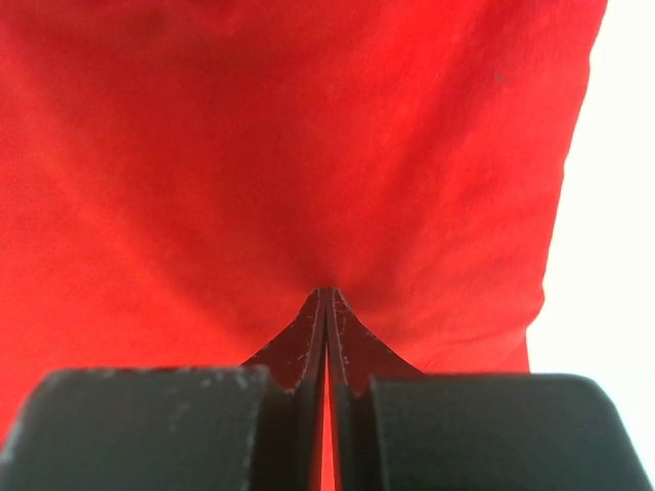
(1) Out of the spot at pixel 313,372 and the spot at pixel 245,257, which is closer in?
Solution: the spot at pixel 313,372
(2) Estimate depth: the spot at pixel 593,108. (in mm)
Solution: 128mm
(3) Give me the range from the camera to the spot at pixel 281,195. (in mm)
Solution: 132mm
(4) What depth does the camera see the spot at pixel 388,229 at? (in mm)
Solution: 137mm
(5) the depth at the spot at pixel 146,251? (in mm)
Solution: 139mm
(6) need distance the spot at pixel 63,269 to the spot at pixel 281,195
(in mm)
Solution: 84mm
